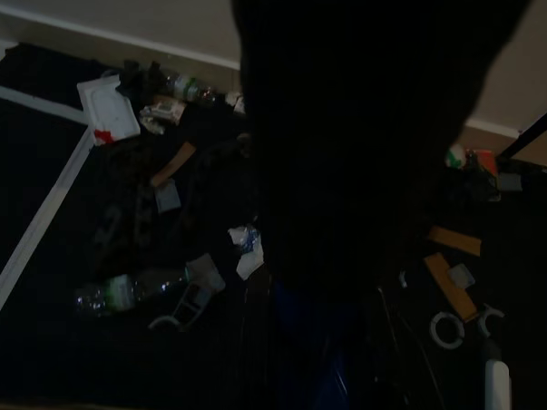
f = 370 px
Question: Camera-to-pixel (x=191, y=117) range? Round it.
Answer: 0.85 m

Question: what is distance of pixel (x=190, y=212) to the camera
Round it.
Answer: 0.73 m

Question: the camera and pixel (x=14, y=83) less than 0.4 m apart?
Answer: no

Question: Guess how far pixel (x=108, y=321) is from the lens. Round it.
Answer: 0.65 m

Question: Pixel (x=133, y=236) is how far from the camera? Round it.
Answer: 0.70 m

